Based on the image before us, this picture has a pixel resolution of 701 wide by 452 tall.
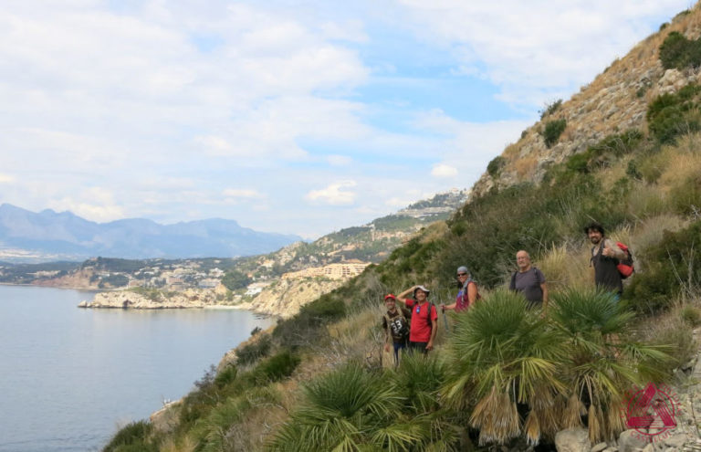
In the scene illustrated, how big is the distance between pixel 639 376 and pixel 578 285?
2048 mm

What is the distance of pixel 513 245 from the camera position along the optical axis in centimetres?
1073

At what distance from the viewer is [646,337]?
5160 millimetres

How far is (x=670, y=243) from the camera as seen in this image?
22.5 feet

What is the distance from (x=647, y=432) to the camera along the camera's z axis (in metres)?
3.98

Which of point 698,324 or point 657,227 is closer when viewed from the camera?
point 698,324

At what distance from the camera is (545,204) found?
12211 mm

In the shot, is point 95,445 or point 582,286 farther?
point 95,445

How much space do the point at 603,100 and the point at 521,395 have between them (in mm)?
20342

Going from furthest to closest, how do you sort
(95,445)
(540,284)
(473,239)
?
1. (95,445)
2. (473,239)
3. (540,284)

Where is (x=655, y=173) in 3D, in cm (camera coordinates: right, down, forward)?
(627, -107, 1067)

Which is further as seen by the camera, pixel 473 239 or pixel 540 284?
pixel 473 239

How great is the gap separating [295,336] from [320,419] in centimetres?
1237

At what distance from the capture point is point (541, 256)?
9820 mm

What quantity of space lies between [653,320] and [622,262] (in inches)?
27.8

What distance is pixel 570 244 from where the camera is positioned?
9.57 metres

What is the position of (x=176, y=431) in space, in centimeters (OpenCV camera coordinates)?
(-507, 599, 1515)

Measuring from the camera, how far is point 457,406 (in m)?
5.22

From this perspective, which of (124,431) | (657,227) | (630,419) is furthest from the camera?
(124,431)

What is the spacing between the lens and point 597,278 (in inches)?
233

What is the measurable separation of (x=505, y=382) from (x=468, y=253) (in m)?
7.01

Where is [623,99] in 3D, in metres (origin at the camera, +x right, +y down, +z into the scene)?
(10.47, -4.82, 19.89)

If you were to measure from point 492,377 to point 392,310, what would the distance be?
9.11 ft
